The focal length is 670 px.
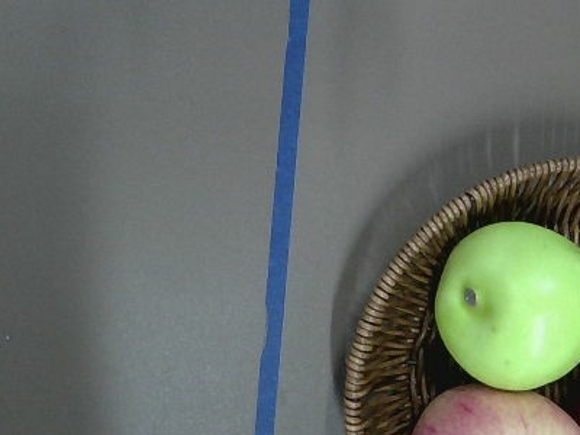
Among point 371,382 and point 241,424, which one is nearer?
point 371,382

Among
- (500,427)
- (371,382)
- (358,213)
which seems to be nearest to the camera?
(500,427)

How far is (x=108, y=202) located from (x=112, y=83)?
59 mm

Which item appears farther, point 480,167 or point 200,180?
point 480,167

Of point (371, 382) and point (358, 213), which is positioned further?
point (358, 213)

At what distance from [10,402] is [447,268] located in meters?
0.226

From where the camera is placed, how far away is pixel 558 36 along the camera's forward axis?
0.354 metres

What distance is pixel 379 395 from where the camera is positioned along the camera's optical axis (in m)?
0.339

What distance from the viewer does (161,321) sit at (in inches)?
13.48

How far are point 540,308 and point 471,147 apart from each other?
0.097 metres

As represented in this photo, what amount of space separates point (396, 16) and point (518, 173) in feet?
0.324

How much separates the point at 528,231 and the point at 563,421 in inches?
3.31

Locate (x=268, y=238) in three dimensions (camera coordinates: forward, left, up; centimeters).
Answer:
(34.5, 1.1, -1.1)

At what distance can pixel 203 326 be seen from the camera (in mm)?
346

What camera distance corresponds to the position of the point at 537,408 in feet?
1.013

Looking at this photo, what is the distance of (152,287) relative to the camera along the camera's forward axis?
339mm

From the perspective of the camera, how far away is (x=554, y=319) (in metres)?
0.294

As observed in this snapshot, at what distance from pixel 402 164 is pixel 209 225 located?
10.4cm

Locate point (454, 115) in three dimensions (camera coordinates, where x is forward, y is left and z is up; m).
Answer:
(0.351, -0.085, 0.053)

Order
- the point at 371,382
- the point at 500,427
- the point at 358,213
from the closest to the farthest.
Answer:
the point at 500,427, the point at 371,382, the point at 358,213

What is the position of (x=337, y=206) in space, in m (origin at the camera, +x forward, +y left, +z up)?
(0.348, -0.024, 0.006)

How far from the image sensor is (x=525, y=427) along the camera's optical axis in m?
0.300

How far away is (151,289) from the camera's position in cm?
33.9
